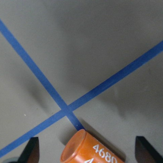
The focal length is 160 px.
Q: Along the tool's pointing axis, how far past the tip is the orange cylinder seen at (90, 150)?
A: 0.007 m
